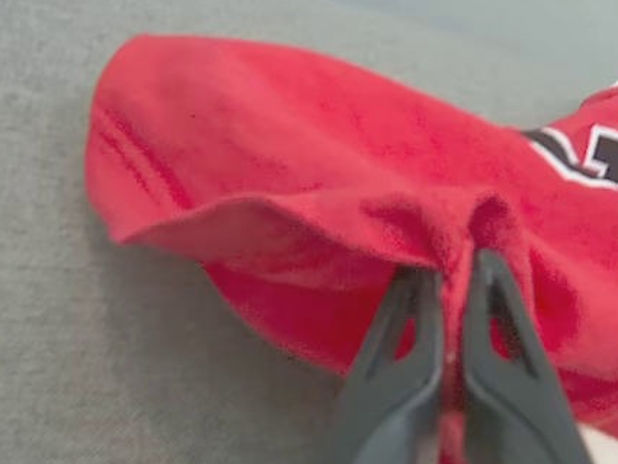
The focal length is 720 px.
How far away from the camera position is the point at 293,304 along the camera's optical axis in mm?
154

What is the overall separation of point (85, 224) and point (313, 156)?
6.3cm

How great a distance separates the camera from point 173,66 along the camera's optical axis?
7.40 inches

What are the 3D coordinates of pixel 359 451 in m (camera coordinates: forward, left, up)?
(0.071, -0.005, -0.022)

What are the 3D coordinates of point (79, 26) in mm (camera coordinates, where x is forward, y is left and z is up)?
(244, 73, 66)

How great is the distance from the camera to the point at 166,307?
17.9 centimetres

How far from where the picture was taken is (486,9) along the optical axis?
67.9 cm

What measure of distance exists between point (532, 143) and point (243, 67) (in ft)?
0.292

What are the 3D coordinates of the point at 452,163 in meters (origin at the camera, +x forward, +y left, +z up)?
(0.194, -0.040, 0.019)

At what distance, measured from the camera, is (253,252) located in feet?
0.471

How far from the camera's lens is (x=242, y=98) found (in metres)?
0.177

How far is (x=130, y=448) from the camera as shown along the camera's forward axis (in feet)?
0.505

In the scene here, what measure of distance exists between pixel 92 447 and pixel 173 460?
0.053 ft

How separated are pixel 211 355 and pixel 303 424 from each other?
2.7 cm

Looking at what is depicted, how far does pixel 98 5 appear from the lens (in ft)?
0.845

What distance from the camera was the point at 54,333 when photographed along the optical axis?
16.5 cm
